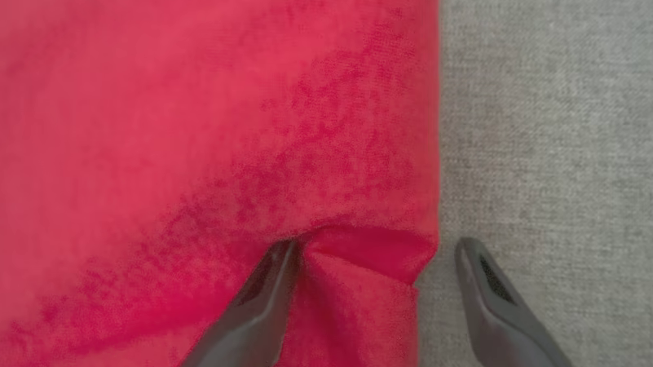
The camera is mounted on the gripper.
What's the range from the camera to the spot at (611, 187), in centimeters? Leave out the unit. 9
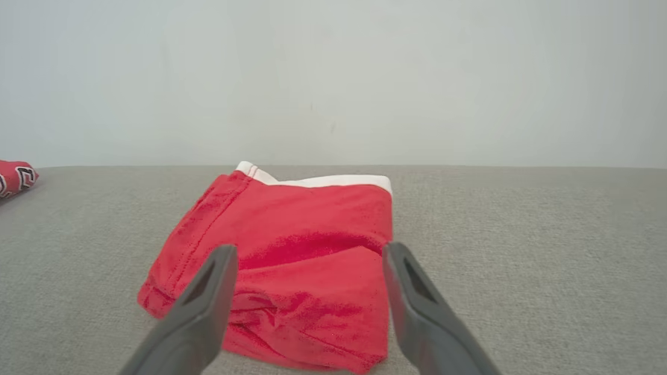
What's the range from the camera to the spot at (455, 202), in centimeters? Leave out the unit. 34
